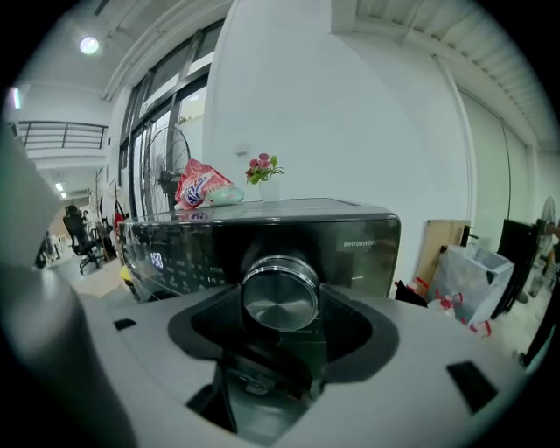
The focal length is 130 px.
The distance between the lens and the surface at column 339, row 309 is 0.06 meters.
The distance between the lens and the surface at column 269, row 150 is 0.84 meters.
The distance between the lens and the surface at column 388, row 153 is 0.65 meters.
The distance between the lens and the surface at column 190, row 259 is 0.12 meters.
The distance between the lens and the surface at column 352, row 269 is 0.10 meters.
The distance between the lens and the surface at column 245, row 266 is 0.11 meters.
